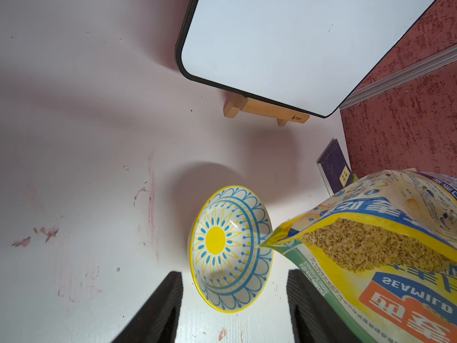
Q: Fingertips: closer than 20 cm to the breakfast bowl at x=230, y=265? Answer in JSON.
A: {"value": true}
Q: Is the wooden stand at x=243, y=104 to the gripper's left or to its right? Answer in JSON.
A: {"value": "right"}
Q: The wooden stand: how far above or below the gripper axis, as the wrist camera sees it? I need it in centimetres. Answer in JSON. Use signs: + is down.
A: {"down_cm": -4.3}
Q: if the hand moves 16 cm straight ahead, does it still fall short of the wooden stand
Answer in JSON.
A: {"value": true}
